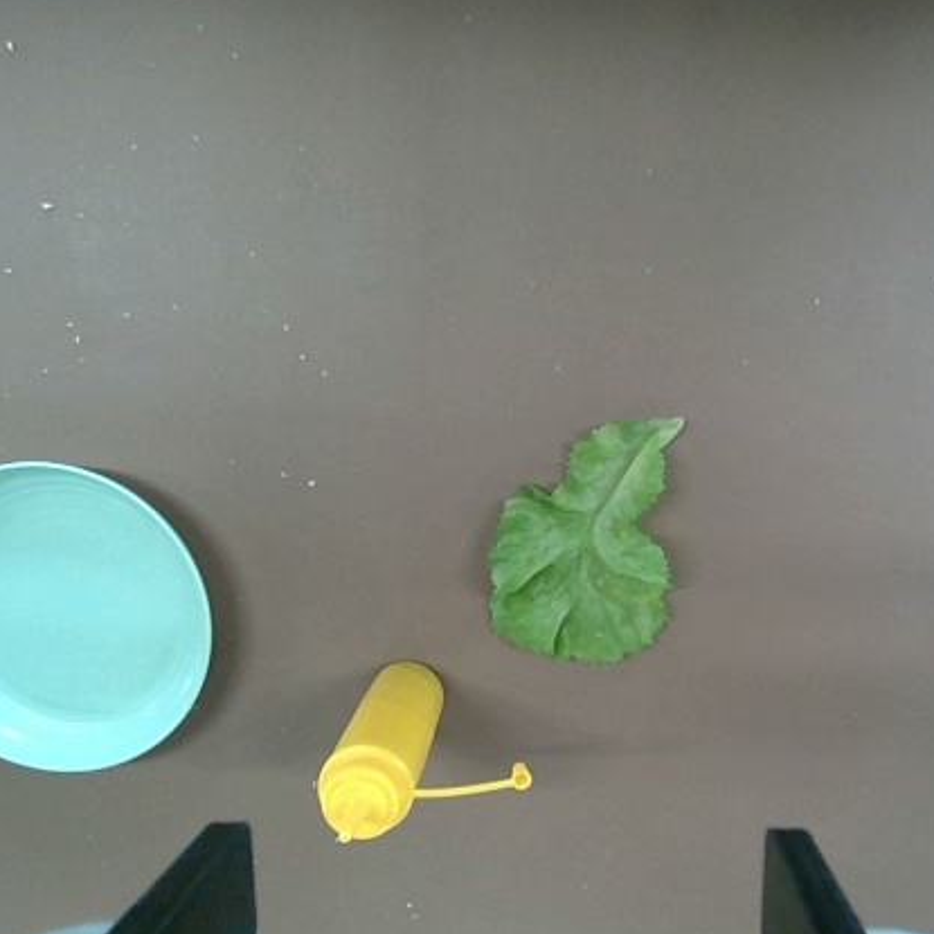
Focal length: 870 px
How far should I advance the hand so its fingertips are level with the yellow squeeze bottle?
Approx. 9.8 inches.
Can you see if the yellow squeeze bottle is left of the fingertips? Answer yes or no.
Yes
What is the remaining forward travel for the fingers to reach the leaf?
It's 15.0 inches.
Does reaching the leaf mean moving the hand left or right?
Hmm, right.
